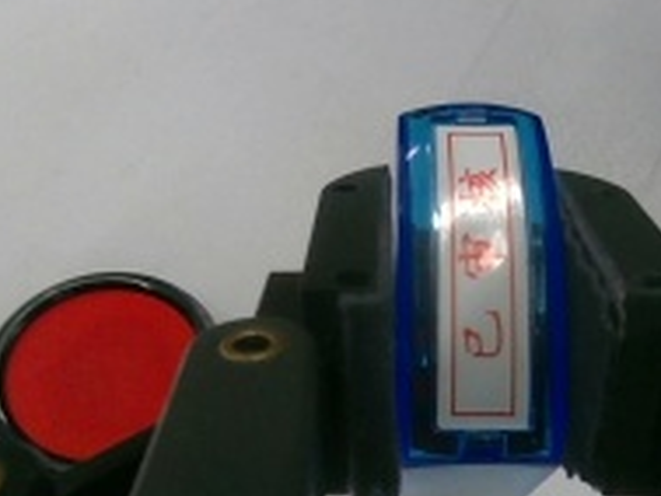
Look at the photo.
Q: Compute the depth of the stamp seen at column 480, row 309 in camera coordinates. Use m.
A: 0.091 m
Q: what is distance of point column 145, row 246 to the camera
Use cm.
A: 26.9 cm
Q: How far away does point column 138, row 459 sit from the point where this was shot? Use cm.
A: 7.6 cm
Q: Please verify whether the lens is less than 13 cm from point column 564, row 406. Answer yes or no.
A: yes
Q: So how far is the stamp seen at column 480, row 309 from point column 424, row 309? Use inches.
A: 0.3 in
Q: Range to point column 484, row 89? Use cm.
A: 33.3 cm
